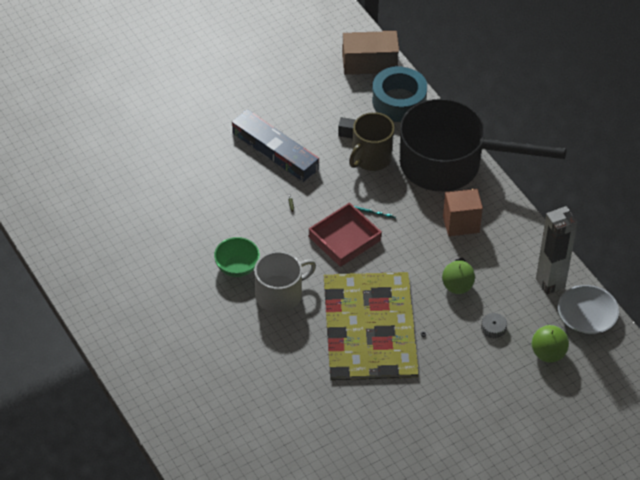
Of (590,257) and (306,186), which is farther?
(590,257)

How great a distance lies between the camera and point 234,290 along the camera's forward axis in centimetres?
370.4

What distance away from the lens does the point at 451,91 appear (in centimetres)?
531.4

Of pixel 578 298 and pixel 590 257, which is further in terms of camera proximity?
pixel 590 257

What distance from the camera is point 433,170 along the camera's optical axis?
3.82 m

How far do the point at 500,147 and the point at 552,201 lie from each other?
128.1 centimetres

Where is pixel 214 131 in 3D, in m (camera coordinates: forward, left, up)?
(3.962, 0.218, 0.224)

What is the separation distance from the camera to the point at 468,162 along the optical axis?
3.82 m

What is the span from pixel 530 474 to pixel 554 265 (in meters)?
0.42

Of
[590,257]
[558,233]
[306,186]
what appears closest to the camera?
[558,233]

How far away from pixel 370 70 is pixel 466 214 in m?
0.48

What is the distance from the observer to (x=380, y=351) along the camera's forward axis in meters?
3.60

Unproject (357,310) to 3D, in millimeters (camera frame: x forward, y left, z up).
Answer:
(3664, -72, -134)

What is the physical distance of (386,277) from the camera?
3715mm

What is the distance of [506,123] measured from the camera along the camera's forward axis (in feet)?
17.20

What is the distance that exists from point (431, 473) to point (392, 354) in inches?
10.30

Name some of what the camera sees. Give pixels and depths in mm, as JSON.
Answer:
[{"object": "gear", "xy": [494, 325], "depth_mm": 3637}, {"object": "bowl", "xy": [588, 309], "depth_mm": 3682}]

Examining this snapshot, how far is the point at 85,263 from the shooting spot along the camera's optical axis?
3.74m
